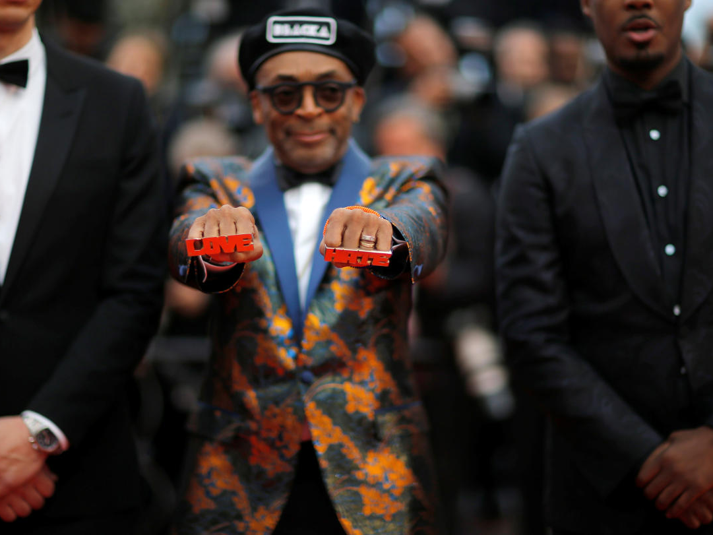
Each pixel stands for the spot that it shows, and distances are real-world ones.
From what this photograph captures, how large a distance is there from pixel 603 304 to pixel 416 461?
0.69 metres

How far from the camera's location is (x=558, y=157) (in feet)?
18.0

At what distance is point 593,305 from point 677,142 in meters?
0.52

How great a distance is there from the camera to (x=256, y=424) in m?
5.17

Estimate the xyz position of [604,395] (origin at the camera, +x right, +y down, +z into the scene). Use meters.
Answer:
(0.68, 0.35, 5.17)

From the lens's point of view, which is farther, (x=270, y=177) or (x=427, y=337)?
(x=427, y=337)

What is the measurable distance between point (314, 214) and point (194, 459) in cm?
79

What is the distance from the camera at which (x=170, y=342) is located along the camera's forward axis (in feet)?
31.7

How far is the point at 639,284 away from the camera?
5.22 m

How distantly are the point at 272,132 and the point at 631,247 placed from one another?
1113mm

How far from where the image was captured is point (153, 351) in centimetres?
949

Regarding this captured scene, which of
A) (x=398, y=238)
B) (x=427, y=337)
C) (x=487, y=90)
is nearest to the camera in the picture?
(x=398, y=238)

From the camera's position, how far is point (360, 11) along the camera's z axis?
13.8 meters

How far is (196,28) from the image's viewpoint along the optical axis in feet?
50.0

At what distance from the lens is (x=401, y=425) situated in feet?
17.2

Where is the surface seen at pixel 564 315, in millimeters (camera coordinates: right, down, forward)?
(596, 138, 5413)

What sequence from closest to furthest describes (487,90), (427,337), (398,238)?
(398,238), (427,337), (487,90)

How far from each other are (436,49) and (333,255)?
767 cm

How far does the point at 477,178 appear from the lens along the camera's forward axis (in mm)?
10969

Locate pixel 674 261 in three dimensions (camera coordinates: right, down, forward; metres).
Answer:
(0.88, -0.02, 5.24)

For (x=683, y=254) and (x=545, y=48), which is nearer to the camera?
(x=683, y=254)

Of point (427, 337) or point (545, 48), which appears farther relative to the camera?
point (545, 48)

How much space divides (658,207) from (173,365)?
181 inches
